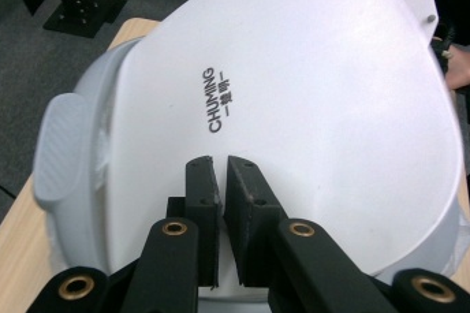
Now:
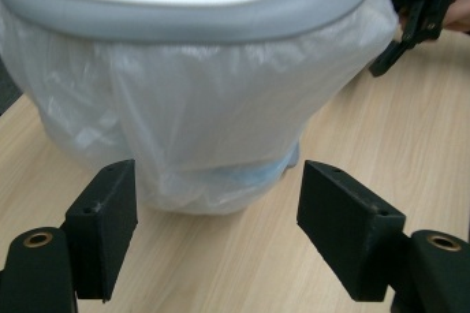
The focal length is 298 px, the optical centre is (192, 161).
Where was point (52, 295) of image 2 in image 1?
on the gripper
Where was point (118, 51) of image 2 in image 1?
out of view
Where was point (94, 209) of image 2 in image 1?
on the gripper
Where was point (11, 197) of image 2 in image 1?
out of view
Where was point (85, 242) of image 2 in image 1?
on the gripper
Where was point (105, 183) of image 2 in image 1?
on the gripper
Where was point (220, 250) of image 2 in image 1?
out of view
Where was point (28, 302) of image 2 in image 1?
on the gripper
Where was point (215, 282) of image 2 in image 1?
out of view
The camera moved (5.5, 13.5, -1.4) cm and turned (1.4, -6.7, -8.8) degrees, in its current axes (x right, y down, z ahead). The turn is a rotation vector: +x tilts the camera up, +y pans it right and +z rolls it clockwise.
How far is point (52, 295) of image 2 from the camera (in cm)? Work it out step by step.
Same point in image 1: it moves with the camera, so can't triangulate
Depth: about 5.1 cm
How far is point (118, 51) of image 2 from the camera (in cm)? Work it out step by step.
Same point in image 1: out of view, so can't triangulate
Depth: about 13.8 cm
